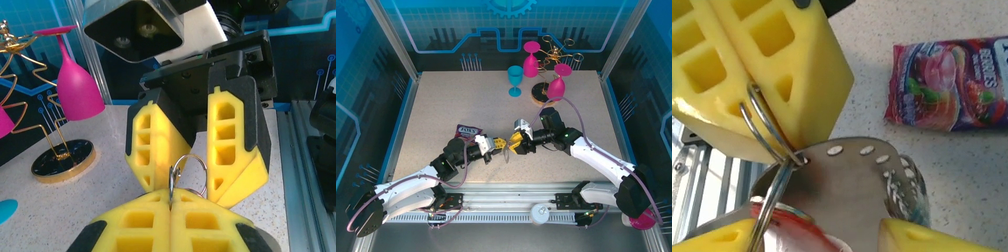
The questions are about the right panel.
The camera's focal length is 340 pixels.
The keys at (797, 226) is located 8 mm from the end effector's fingertips.
